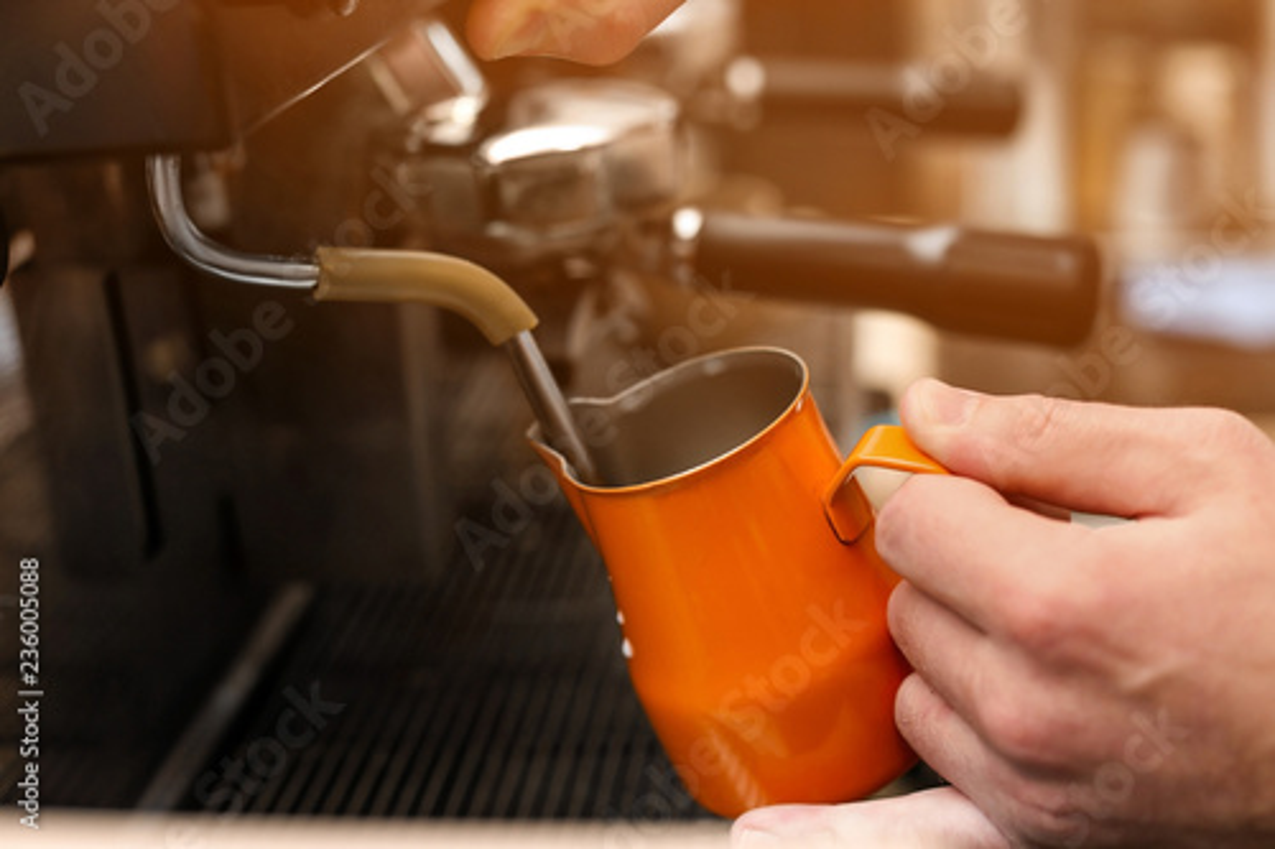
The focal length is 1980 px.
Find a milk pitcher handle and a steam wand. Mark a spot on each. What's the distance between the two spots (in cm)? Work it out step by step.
Milk pitcher handle: at (870, 455), depth ≈ 47.8 cm
Steam wand: at (391, 289), depth ≈ 48.8 cm
Difference in the image plane ≈ 12.4 cm
Depth difference = 48.8 - 47.8 = 1.0 cm
Distance = sqrt(difference in the image plane^2 + depth difference^2) = sqrt(12.4^2 + 1.0^2) = 12.4 cm
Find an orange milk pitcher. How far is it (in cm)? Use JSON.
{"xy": [745, 580], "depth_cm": 48.7}
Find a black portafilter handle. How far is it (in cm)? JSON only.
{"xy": [911, 274], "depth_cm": 60.1}
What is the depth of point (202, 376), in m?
0.625
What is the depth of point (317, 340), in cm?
64.1
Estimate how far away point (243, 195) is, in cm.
60.8
